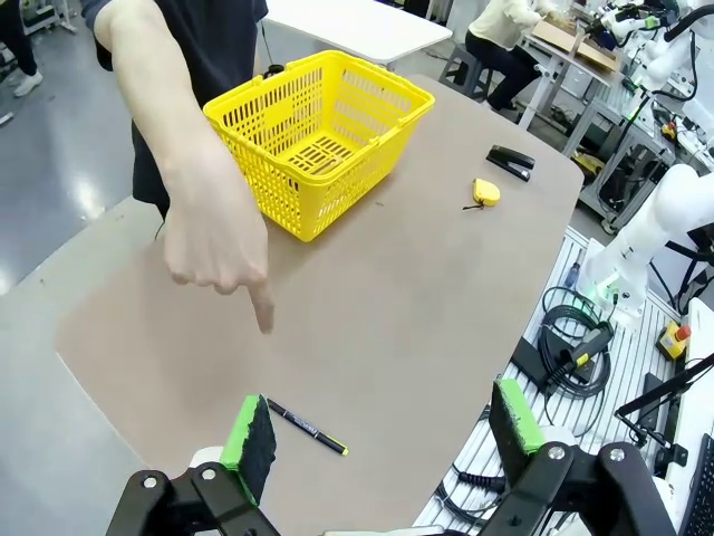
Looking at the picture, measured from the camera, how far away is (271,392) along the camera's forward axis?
0.541 meters

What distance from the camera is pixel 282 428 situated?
515 millimetres

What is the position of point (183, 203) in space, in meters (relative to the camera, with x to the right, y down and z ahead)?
(-0.146, -0.057, 0.319)

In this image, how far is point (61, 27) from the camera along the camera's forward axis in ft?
9.864

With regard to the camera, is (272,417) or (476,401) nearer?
(272,417)

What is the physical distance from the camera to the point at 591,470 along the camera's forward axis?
0.272 feet

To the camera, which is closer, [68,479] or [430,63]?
[68,479]

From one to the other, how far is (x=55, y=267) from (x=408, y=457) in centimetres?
180.0

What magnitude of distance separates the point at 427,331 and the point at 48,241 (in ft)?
6.374

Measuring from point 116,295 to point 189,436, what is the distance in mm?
262

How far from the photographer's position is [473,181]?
86.5cm

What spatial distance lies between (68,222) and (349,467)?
1.968 metres

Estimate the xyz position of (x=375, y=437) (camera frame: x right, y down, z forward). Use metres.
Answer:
(0.028, 0.230, 0.528)

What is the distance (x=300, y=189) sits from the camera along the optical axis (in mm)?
548

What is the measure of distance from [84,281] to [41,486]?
904 millimetres

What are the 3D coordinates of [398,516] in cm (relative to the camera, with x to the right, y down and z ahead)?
(5.8, 32.7, 46.9)

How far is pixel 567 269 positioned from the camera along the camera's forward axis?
0.973 m

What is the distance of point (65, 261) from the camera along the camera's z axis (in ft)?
5.057

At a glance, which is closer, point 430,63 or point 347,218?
point 347,218

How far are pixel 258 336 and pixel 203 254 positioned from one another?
0.906 feet

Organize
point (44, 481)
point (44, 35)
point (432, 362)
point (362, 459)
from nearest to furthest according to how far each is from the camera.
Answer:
point (362, 459), point (432, 362), point (44, 481), point (44, 35)

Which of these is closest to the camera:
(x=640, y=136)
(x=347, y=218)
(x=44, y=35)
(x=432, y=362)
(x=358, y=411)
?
(x=358, y=411)

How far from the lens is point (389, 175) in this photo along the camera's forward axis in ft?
2.723
